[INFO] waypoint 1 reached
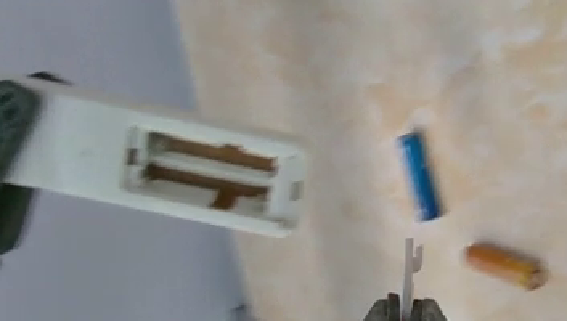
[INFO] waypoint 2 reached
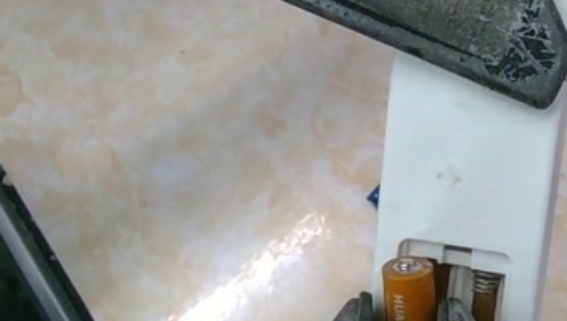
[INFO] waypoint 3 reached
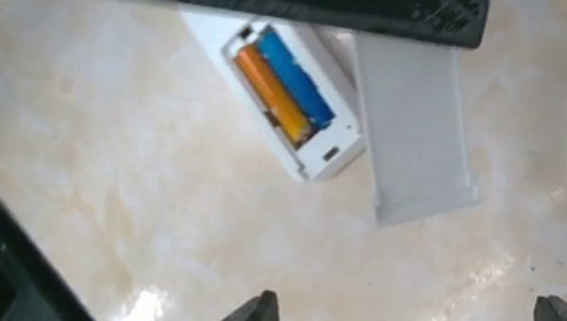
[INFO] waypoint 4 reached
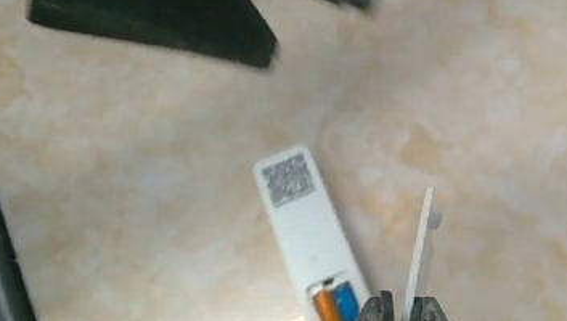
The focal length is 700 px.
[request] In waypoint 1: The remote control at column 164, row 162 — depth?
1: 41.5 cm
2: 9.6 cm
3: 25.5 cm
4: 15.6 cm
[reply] 3
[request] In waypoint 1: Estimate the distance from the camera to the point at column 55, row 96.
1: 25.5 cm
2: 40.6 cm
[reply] 1
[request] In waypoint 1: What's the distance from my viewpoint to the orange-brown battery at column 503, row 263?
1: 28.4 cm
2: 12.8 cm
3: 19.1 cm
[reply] 1
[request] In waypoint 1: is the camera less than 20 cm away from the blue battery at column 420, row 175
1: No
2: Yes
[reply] 1
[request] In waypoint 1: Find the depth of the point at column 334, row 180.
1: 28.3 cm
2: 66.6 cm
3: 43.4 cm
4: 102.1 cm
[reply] 3
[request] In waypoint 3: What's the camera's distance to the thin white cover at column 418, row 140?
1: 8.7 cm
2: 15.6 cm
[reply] 2
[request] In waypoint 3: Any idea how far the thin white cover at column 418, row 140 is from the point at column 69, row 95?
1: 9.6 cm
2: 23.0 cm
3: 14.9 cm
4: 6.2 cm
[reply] 2
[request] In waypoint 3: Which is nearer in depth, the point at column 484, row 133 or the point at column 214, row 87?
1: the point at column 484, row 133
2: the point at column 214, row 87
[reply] 1
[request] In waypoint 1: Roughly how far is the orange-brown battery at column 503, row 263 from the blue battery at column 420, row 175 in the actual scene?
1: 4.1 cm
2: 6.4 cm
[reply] 2
